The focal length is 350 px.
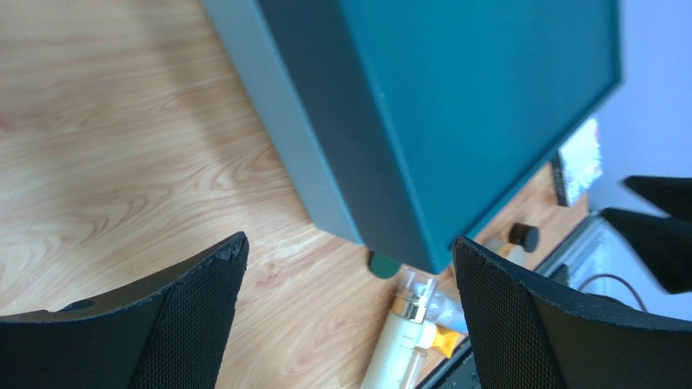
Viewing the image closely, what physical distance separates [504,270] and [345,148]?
0.540 feet

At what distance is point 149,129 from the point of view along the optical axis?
0.262 meters

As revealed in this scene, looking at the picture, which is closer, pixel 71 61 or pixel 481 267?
pixel 481 267

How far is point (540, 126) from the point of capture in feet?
0.988

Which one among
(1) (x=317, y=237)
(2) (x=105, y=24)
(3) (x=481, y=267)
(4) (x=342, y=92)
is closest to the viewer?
(3) (x=481, y=267)

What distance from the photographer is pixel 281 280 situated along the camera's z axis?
1.132ft

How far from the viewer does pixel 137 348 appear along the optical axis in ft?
0.244

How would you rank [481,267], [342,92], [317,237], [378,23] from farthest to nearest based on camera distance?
[317,237] > [342,92] > [378,23] > [481,267]

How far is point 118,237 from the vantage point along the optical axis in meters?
0.259

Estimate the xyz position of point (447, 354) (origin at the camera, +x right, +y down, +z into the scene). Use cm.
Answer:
(13.3, 21.6, 48.2)

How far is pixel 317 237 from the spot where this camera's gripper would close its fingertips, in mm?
217

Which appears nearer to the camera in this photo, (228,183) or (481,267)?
(481,267)

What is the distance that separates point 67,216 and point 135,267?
0.058 metres

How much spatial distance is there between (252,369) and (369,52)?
0.306 meters

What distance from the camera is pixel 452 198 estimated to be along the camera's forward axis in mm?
251

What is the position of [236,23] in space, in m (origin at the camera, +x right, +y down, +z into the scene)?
(-0.083, -0.127, 0.253)

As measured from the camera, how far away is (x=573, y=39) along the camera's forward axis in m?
0.314

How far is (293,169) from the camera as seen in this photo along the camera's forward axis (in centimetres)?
32.1

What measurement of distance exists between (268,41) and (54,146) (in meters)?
0.159

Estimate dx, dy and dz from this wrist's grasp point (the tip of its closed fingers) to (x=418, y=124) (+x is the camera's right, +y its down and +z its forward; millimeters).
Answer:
(43, -65, 71)

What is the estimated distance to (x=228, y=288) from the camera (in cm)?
12.8

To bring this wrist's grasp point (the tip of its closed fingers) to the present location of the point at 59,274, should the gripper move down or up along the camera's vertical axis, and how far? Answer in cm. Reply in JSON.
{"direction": "down", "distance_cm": 3.4}

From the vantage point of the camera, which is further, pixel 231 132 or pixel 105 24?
pixel 231 132

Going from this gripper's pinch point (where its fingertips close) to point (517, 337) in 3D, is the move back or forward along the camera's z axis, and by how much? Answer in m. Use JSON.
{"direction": "back", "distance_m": 0.057}

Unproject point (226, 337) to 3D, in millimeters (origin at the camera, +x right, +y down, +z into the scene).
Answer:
(-46, 51, 127)

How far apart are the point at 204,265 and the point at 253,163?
215mm

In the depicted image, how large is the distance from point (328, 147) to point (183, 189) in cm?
12.3
